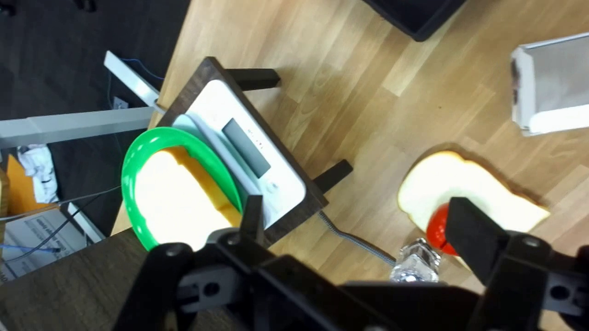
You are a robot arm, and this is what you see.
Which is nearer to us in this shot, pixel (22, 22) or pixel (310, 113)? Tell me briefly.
Pixel (310, 113) is nearer.

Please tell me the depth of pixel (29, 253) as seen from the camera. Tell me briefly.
About 215.1 centimetres from the camera.

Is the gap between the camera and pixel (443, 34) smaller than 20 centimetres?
no

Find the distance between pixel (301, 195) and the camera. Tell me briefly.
Approximately 32.1 centimetres.

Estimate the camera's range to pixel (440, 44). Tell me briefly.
The depth is 38.0 centimetres.

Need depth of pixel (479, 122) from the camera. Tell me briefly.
The depth is 38.2 centimetres.

